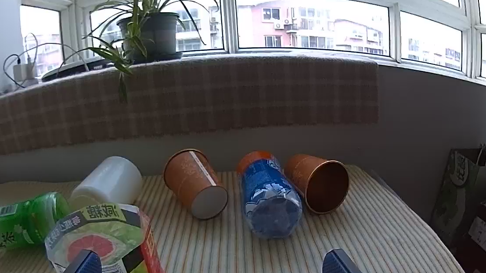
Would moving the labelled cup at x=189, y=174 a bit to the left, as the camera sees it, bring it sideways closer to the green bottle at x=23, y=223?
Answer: yes
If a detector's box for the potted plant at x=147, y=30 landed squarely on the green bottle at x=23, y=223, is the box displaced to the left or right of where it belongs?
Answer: left
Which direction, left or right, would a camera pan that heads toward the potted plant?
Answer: left
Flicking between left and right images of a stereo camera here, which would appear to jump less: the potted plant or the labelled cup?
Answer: the potted plant
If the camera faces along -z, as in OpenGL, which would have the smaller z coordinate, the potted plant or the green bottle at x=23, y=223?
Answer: the potted plant
